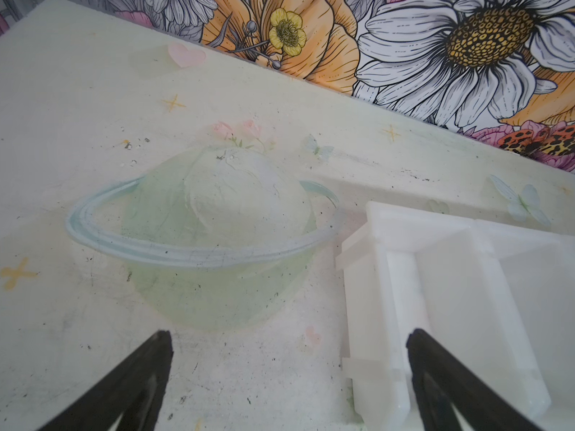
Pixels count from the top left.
For the spot at (x=315, y=104) versus the spot at (x=228, y=165), closer to the camera is the spot at (x=228, y=165).
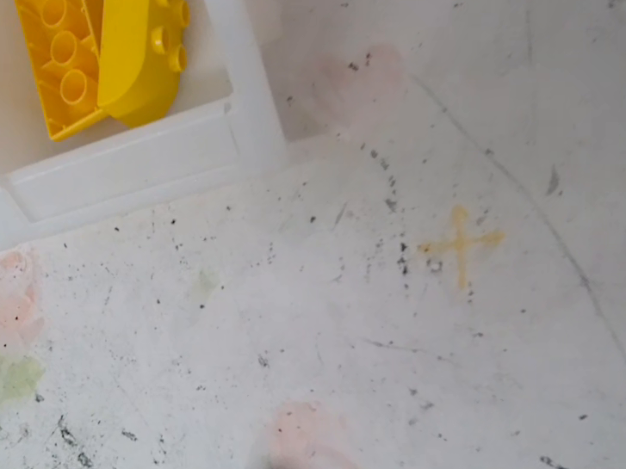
For the spot at (x=61, y=126) versus the spot at (x=251, y=125), closer to the camera is the spot at (x=251, y=125).
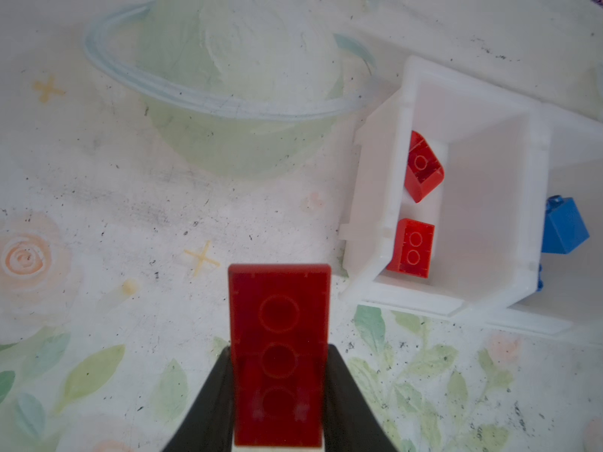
For the spot at (x=22, y=359) versus the spot at (x=481, y=41), closer to the camera is the spot at (x=22, y=359).
